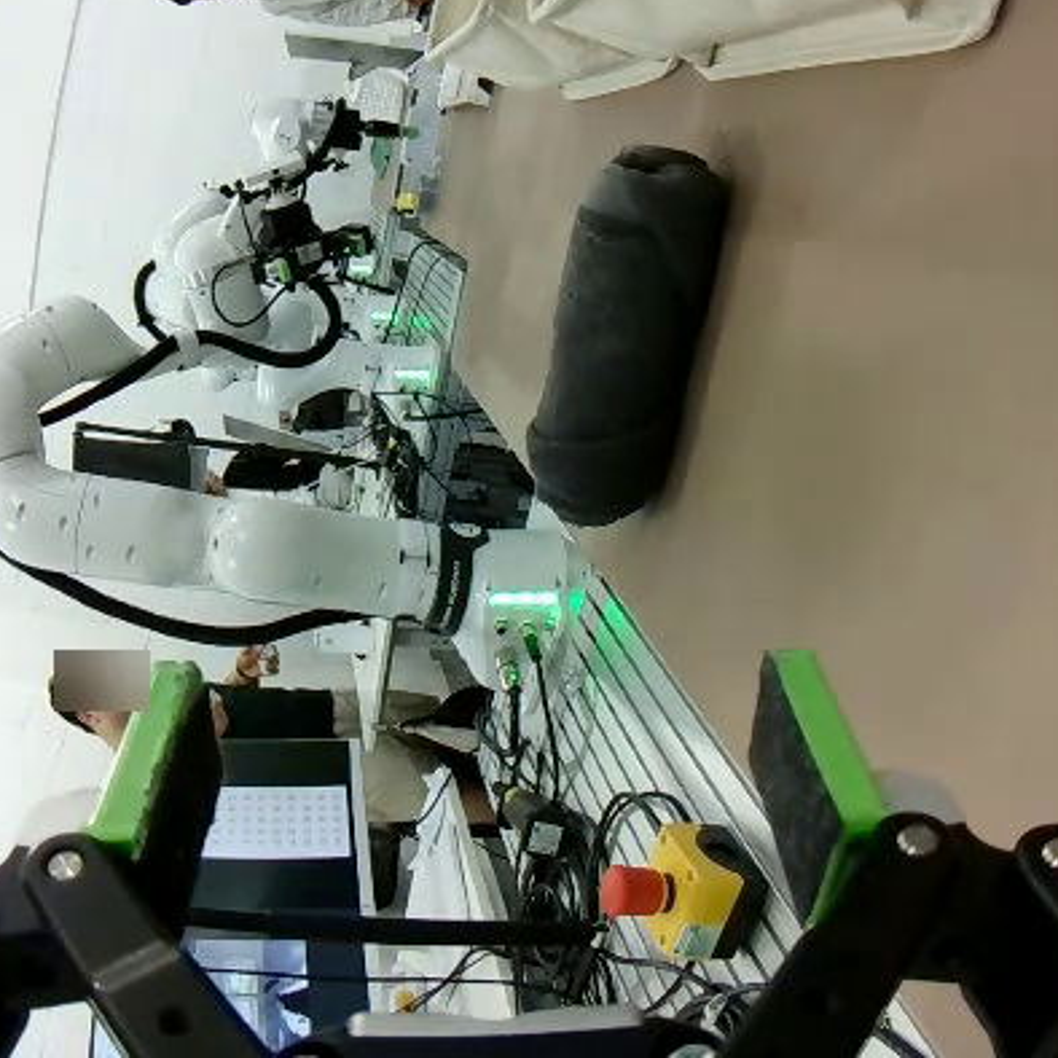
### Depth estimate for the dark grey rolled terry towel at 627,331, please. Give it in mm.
506 millimetres

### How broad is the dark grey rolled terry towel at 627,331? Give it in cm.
8.1 centimetres

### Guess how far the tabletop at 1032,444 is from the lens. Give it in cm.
27.7 centimetres

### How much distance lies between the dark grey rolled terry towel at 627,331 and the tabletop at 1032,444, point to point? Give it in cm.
25.7 centimetres

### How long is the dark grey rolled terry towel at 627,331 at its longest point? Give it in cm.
21.4 centimetres

